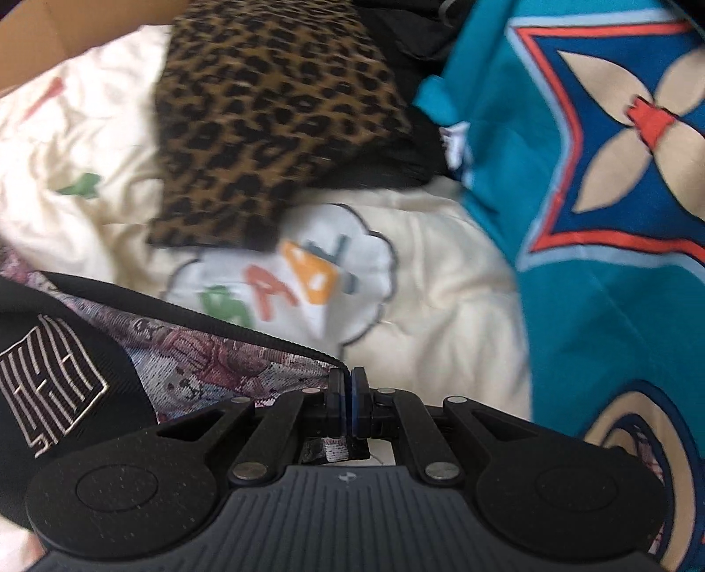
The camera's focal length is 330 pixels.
Tell me the distance between the camera and point [328, 492]. Round it. Say it as you would aloud.
Five centimetres.
which one is more distant point [473, 302] or point [153, 223]
Point [473, 302].
Compute the norm of the vector from point [153, 223] to point [346, 239]. Round it. Say it as you would aloud.
Fifteen centimetres.
Is the camera more than 50 centimetres away from point [346, 239]? Yes or no?
No.
